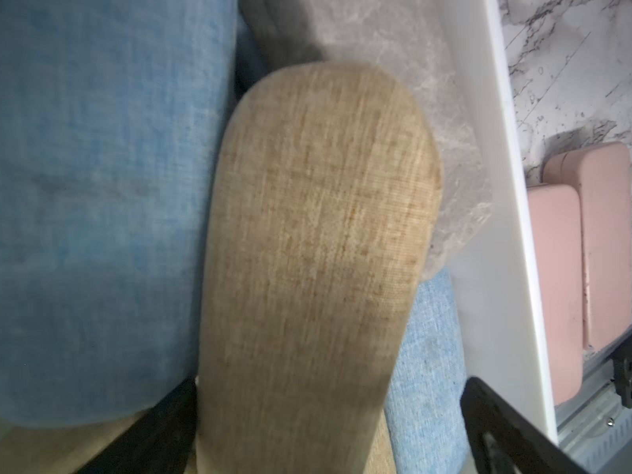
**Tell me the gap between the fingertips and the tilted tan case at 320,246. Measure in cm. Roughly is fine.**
5 cm.

